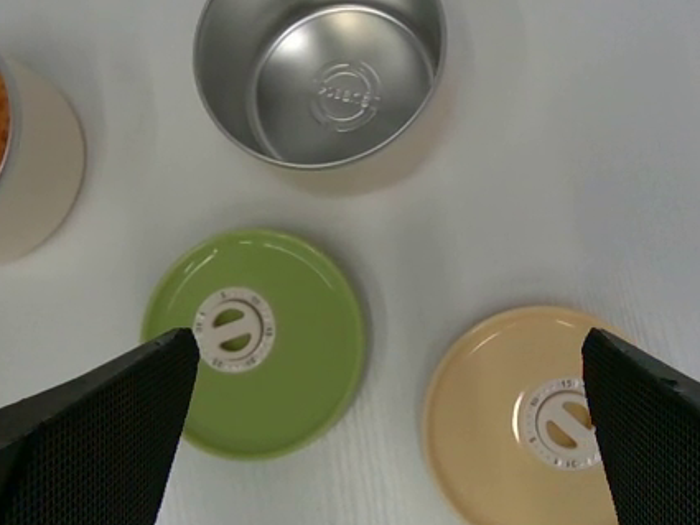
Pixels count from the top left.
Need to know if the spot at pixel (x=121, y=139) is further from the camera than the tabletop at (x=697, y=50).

Yes.

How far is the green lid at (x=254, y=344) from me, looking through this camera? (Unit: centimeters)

32.8 cm.

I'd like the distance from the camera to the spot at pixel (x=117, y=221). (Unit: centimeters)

36.1 cm.

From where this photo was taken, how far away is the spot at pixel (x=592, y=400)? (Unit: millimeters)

140 mm.

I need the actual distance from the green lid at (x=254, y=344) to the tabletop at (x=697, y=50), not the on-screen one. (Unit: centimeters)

27.2 cm.

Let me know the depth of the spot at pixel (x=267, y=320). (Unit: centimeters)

32.9 cm.

